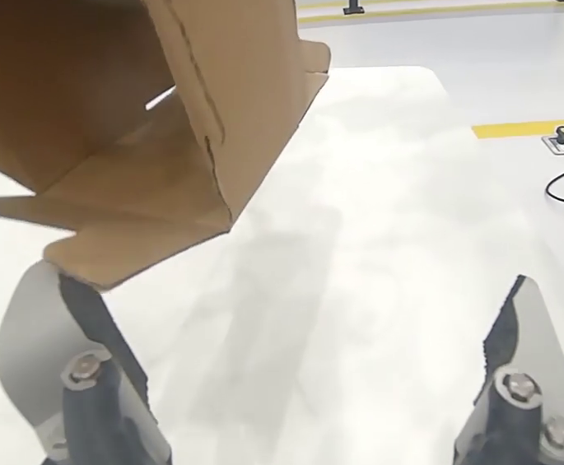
<question>From this vantage point, how far off is the spot at pixel (x=140, y=430)?
1: 7.4 centimetres
2: 4.5 centimetres</question>
<answer>1</answer>
<question>From this vantage point, how far off is the spot at pixel (x=418, y=183)?
1: 75.3 centimetres
2: 53.7 centimetres
3: 27.4 centimetres
4: 38.3 centimetres</question>
<answer>4</answer>
<question>From this vantage point, how far off is the spot at pixel (x=542, y=276)?
1: 28.4 centimetres
2: 61.6 centimetres
3: 13.1 centimetres</question>
<answer>1</answer>
